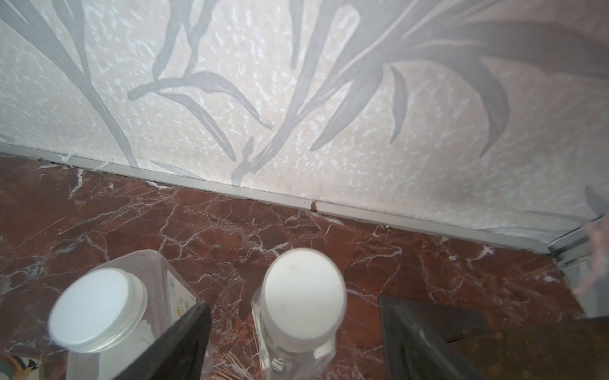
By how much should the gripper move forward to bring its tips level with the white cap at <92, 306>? 18 mm
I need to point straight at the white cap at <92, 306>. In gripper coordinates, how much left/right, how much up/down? Left: 117 mm, down: 21 mm
